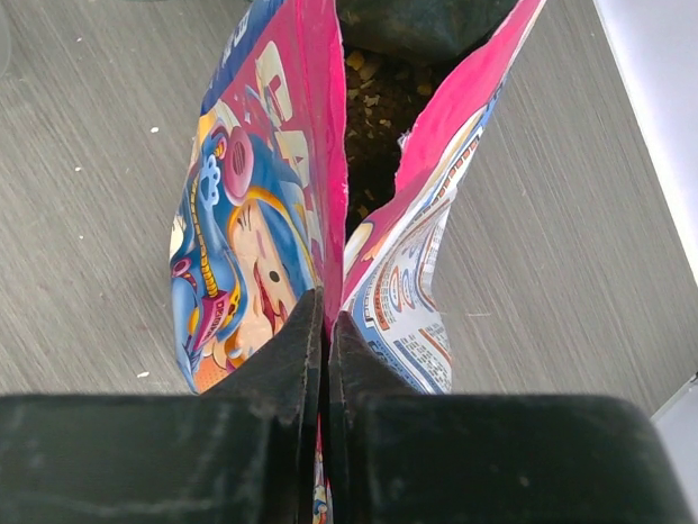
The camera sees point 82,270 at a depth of 0.349 m.
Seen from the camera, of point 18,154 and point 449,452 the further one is point 18,154.
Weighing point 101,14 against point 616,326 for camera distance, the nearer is point 101,14.
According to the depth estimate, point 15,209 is 0.332 m from the camera.
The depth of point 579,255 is 0.548 m.
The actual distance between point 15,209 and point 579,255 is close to 0.538 m.
